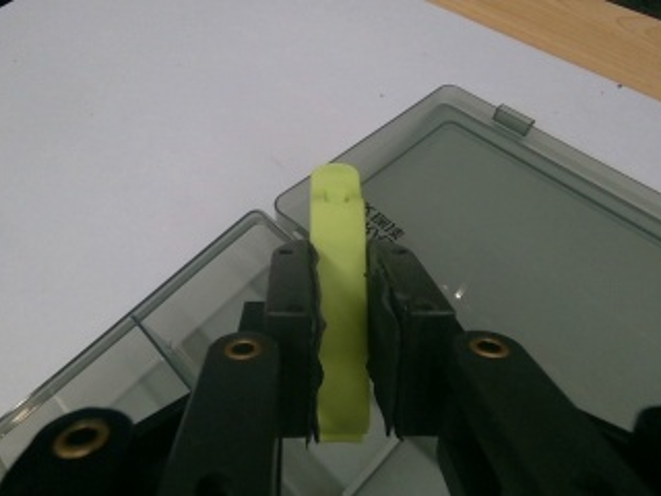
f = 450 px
quick check: the surface at x=393, y=89 or the surface at x=480, y=218 closer to cam? -> the surface at x=480, y=218
quick check: the surface at x=602, y=257 or the surface at x=531, y=420 closer to cam? -> the surface at x=531, y=420
quick check: the surface at x=308, y=48 or the surface at x=550, y=189 closer to cam? -> the surface at x=550, y=189
Quick one: depth of the surface at x=292, y=60 in centimetres? Roughly is fine. -> 29 cm
